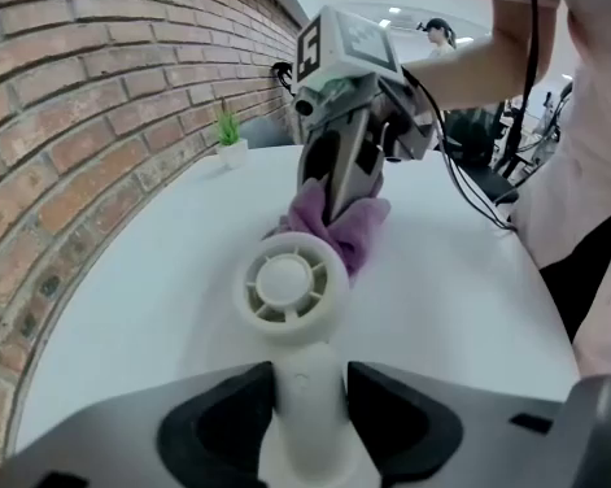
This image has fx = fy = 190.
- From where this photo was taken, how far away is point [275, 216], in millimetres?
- ~238 mm
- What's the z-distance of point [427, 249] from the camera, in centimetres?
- ~17.6 cm
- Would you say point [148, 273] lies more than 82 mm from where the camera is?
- yes
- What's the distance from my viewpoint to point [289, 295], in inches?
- ~3.6 in
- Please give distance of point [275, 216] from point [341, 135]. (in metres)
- ~0.123 m
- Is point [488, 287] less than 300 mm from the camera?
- yes
